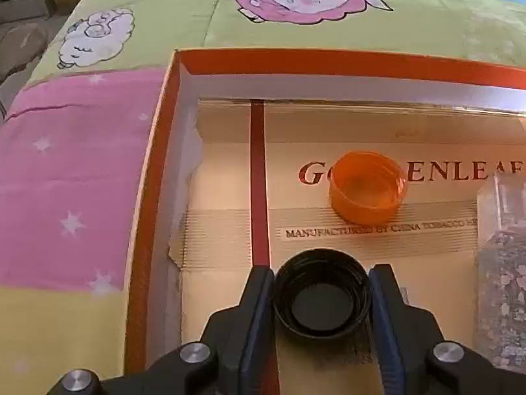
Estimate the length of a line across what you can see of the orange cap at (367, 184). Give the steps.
True size ≈ 3.2 cm
Edge pixels: (364, 228), (371, 151)
Apparent size = √((371 − 364)² + (228 − 151)²) = 77 px
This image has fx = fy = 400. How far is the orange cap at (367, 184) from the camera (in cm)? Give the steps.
Depth = focal length × true size ÷ apparent size = 400 × 3.2 ÷ 77 = 16.6 cm
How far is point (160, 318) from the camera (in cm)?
11.5
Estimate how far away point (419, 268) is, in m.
0.14
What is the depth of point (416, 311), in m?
0.10
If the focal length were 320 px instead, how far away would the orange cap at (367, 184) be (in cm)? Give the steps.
Depth = focal length × true size ÷ apparent size = 320 × 3.2 ÷ 77 = 13.3 cm
